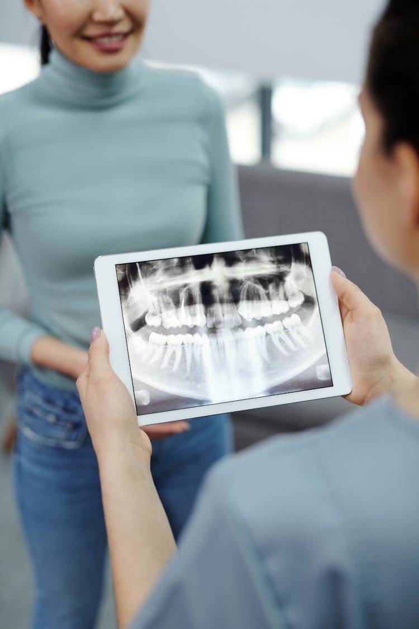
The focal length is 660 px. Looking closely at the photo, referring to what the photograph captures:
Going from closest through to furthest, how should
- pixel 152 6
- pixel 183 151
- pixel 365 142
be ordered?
pixel 365 142, pixel 183 151, pixel 152 6

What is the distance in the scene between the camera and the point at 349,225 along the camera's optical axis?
1.88 meters

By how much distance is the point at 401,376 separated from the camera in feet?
2.67

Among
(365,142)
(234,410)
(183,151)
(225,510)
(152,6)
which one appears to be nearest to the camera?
(225,510)

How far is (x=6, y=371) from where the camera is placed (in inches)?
78.1

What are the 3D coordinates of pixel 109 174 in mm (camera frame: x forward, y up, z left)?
(986, 210, 150)

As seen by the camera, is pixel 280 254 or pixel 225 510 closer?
pixel 225 510

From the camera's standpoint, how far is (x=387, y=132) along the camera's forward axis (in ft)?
1.56

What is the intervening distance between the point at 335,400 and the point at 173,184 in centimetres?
86

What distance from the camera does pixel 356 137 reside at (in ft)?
10.6

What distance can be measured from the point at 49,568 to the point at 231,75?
2.91m

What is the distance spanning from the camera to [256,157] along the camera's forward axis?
3.15 meters

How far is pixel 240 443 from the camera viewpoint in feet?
5.86

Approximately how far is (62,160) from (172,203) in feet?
0.57

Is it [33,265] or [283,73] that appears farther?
[283,73]

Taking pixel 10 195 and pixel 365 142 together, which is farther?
pixel 10 195

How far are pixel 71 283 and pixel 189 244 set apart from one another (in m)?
0.20

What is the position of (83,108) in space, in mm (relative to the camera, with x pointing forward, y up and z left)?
(987, 311, 190)

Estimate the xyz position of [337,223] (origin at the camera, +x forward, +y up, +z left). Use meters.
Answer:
(1.89, 0.26, -0.37)

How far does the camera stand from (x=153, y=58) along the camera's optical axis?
75.5 inches

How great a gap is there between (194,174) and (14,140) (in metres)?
0.27

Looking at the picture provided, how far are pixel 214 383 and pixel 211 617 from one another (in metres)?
0.42

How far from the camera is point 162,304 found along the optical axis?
0.87 meters
